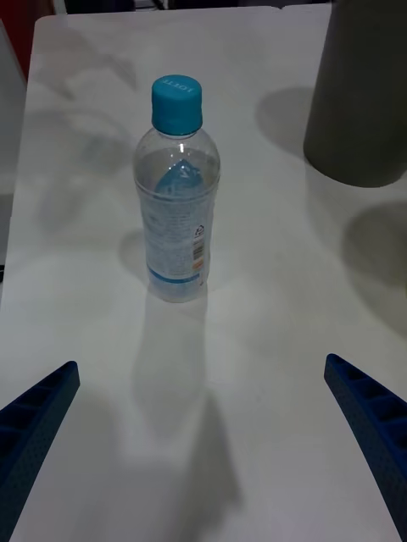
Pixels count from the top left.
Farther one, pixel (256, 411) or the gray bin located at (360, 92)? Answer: the gray bin located at (360, 92)
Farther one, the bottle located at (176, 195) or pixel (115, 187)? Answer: pixel (115, 187)
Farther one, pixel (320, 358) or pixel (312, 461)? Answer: pixel (320, 358)
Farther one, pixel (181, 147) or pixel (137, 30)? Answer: pixel (137, 30)
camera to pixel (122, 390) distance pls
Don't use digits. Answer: thirty centimetres
